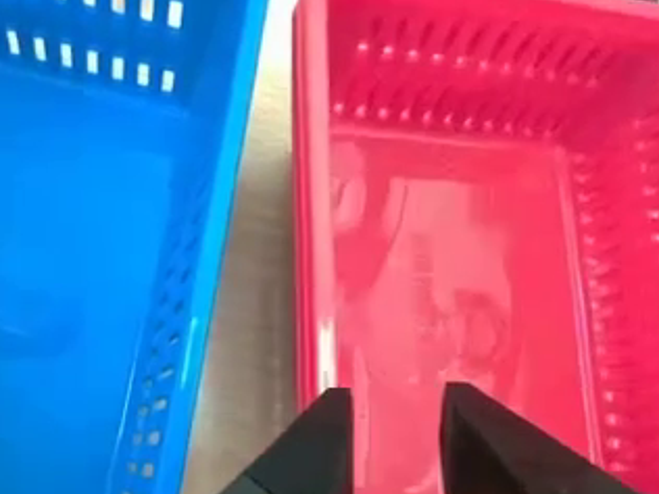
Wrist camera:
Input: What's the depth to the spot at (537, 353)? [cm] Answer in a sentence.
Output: The spot at (537, 353) lies at roughly 21.7 cm from the camera.
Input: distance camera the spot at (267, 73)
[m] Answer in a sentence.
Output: From where the picture was taken, the spot at (267, 73) is about 0.229 m away.
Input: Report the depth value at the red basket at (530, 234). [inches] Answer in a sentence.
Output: Seen from the camera, the red basket at (530, 234) lies at a depth of 9.1 in.
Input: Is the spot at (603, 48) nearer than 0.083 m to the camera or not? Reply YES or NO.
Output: NO
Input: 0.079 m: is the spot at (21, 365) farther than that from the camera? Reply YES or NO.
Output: YES
